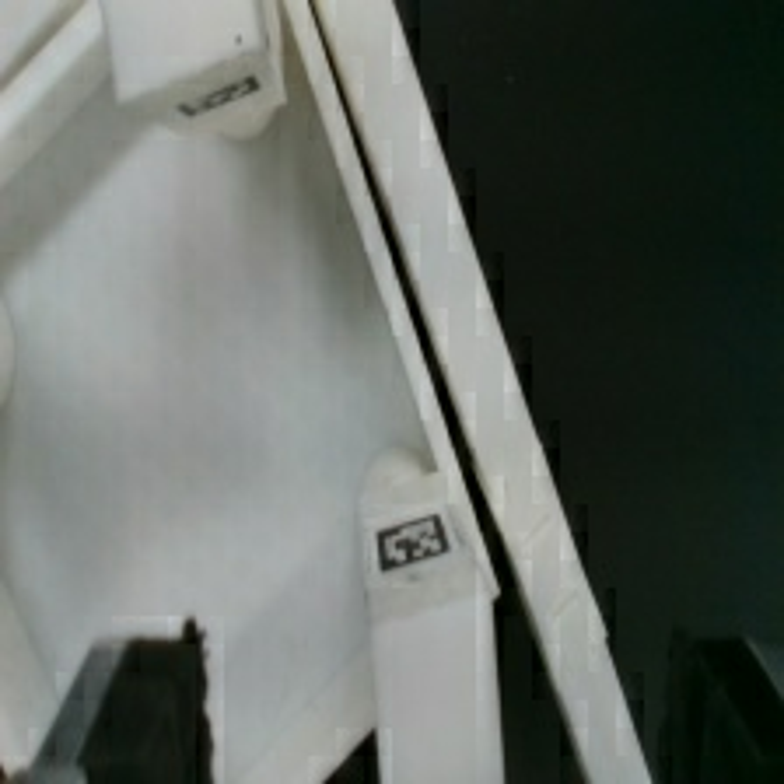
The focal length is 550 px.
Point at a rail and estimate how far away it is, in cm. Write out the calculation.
Pixel: (439, 281)
Opposite edges: (457, 401), (516, 381)
Apparent span = √((516 − 457)² + (401 − 381)²) = 62 px
True span ≈ 2.1 cm
Depth = focal length × true span ÷ apparent span = 550 × 2.1 ÷ 62 = 18.6 cm
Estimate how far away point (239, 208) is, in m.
0.202
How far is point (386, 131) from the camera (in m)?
0.180
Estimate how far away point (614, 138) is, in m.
0.217
